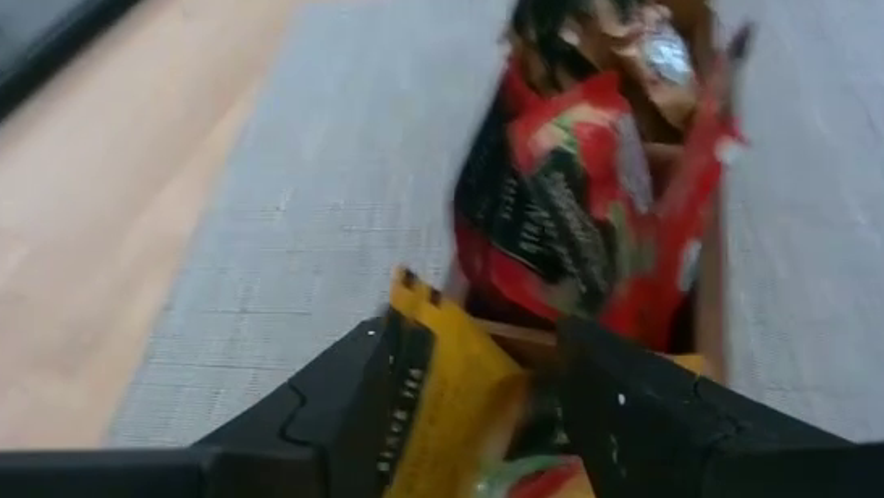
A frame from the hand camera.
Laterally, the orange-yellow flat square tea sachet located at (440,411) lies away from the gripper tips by 0.5cm left.
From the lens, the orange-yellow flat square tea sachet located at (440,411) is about 12.1cm away.
